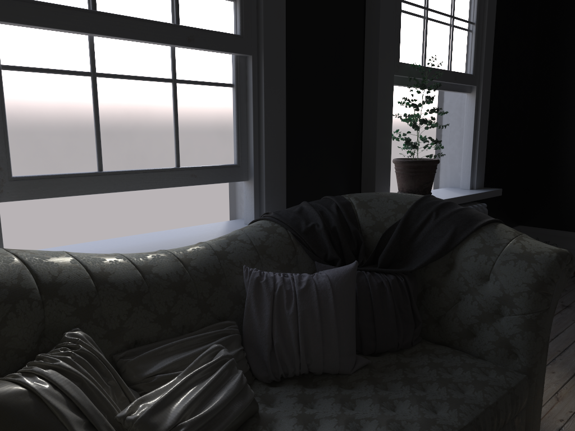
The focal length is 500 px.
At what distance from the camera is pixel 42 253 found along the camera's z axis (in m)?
1.78

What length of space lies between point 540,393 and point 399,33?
2704 millimetres

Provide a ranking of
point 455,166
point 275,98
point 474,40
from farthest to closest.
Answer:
point 455,166 → point 474,40 → point 275,98

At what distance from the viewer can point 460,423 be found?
181 cm

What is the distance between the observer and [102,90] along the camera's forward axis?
2.35 meters

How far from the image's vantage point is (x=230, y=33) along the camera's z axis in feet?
8.94

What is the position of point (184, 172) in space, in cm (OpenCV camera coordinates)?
(-56, -29, 269)

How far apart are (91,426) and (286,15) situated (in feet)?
8.56

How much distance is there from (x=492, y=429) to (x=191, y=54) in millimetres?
2270

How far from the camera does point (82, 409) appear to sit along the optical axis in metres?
1.39

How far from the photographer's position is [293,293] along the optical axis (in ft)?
6.91

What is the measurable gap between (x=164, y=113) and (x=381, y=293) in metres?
1.43

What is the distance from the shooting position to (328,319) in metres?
2.10

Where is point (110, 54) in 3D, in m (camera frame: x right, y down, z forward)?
(-0.84, -0.81, 2.35)

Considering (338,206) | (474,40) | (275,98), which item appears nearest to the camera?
(338,206)

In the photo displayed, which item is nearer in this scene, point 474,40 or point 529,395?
point 529,395

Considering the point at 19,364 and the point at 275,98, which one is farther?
the point at 275,98

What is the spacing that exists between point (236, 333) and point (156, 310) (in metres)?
0.34

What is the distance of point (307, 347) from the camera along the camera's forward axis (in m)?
2.06

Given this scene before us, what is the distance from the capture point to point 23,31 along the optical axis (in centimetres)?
209

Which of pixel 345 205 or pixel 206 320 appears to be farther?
pixel 345 205

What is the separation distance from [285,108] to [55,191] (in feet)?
4.64

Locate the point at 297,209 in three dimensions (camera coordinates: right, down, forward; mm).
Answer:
(52, -87, 2629)
